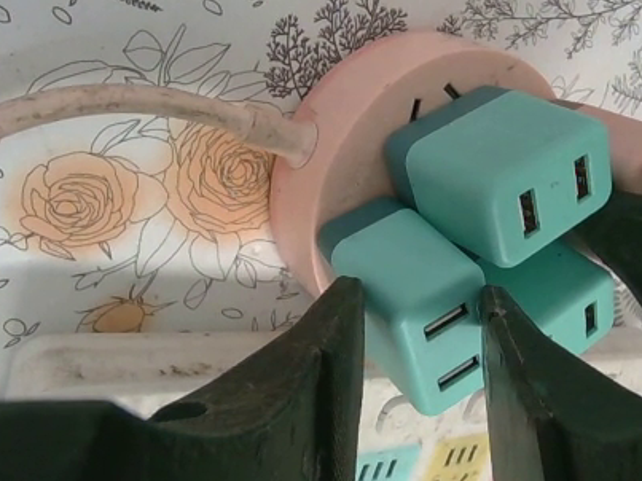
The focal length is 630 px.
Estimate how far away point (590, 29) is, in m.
0.243
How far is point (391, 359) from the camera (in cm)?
14.9
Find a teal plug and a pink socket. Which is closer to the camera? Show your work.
Teal plug: pixel (502, 169), depth ≈ 14.2 cm
Pink socket: pixel (407, 74), depth ≈ 16.6 cm
Depths: 14.2 < 16.6
Closer to the camera: teal plug
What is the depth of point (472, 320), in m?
0.148
